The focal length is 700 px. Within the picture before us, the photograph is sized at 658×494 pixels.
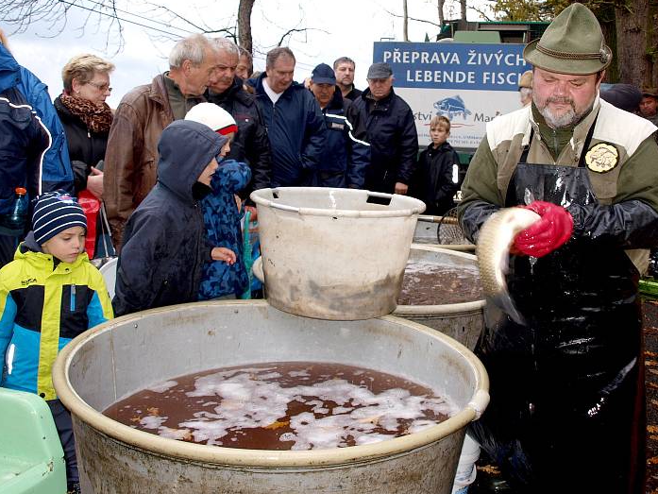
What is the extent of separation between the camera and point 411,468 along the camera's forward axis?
2132mm

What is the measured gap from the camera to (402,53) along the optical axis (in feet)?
36.7

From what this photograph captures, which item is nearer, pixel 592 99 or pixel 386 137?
pixel 592 99

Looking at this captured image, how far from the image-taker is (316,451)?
6.42 ft

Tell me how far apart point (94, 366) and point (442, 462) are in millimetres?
1427

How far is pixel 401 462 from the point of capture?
2093 millimetres

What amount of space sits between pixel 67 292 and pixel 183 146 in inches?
33.3

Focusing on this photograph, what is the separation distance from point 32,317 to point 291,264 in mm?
1169

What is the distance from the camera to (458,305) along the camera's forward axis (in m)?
3.73

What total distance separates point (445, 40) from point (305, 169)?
6.25m

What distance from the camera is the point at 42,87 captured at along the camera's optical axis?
373cm

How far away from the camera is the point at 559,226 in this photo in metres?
2.60

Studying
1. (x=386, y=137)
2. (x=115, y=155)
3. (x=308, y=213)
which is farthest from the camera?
(x=386, y=137)

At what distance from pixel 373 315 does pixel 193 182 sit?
3.52 feet

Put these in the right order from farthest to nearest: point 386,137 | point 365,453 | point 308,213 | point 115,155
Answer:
point 386,137, point 115,155, point 308,213, point 365,453

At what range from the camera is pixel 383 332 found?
11.0ft

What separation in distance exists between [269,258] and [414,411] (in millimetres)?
905

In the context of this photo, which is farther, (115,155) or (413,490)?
(115,155)

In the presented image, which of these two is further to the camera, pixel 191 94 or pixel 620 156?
pixel 191 94

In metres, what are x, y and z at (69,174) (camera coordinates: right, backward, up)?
(-1.40, -3.81, 0.39)

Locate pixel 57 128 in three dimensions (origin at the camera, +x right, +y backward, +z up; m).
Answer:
(-1.43, -3.71, 0.62)

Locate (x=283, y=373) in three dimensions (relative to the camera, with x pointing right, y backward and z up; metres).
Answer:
(-0.22, -3.38, -0.61)

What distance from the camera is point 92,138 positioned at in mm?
4990
